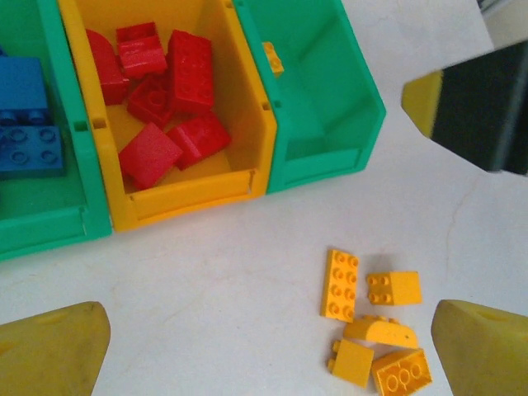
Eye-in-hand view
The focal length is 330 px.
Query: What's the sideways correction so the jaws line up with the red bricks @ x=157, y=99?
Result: The arm's lateral step to align the jaws with the red bricks @ x=157, y=99 is 9.0 cm to the left.
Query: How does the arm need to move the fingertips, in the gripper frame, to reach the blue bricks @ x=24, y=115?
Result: In gripper coordinates, the offset from the fingertips to the blue bricks @ x=24, y=115 is 16.2 cm to the left, 2.9 cm up and 14.5 cm forward.
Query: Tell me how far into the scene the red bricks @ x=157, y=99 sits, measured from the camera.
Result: In this image, the depth of the red bricks @ x=157, y=99 is roughly 26.1 cm.
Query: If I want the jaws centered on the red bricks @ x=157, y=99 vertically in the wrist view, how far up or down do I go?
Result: In the end effector frame, the vertical misalignment between the approach axis and the red bricks @ x=157, y=99 is 3.0 cm up.
